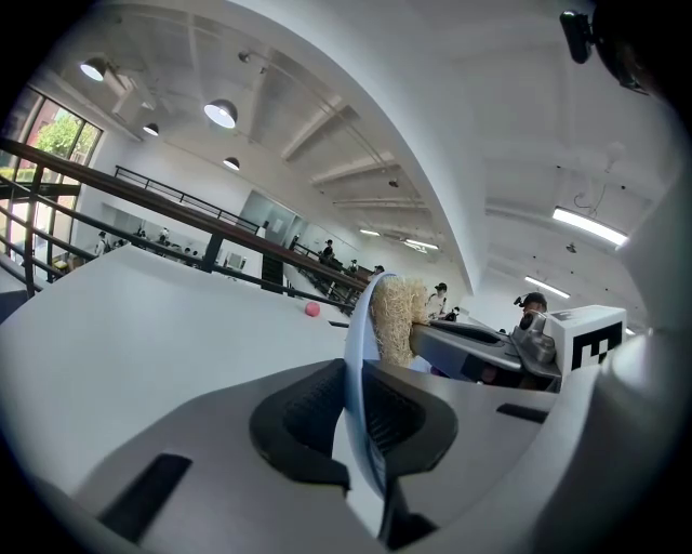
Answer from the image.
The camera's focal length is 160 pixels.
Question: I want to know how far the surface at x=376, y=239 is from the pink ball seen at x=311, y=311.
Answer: roughly 6.66 meters

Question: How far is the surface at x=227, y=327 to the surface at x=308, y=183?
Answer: roughly 6.95 meters

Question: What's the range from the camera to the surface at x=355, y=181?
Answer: roughly 4.71 meters

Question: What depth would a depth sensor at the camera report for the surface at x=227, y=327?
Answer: roughly 0.42 meters

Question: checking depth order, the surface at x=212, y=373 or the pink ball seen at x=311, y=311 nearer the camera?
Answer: the surface at x=212, y=373

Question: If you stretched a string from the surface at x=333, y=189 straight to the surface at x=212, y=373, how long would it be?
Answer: roughly 6.91 meters

